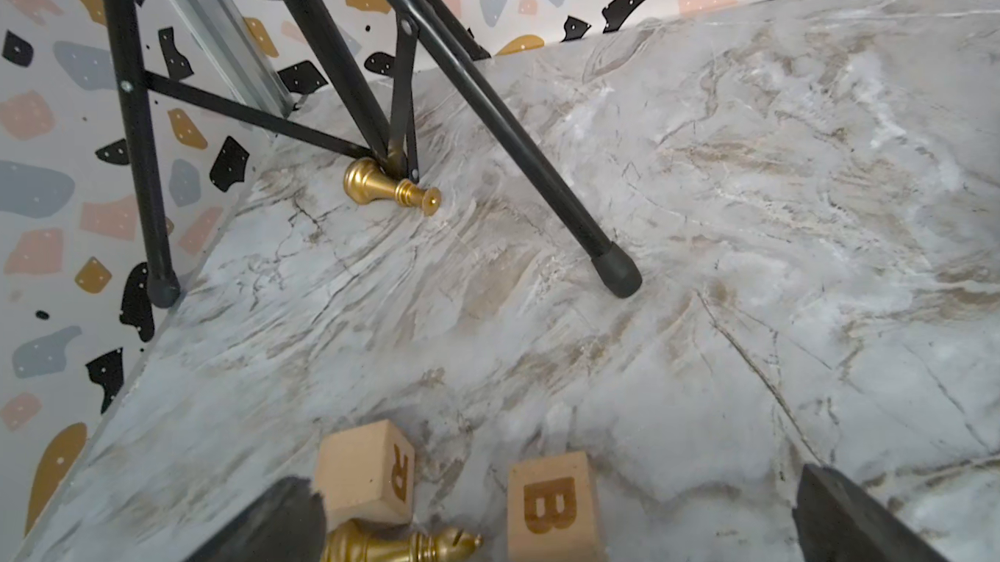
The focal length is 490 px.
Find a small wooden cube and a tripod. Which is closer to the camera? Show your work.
Small wooden cube: at (555, 516), depth: about 16.9 cm
Tripod: at (428, 26), depth: about 20.5 cm
Compare the depths: 16.9 < 20.5
Answer: small wooden cube
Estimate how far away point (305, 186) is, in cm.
38.1
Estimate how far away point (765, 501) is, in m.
0.183
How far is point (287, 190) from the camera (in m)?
0.382
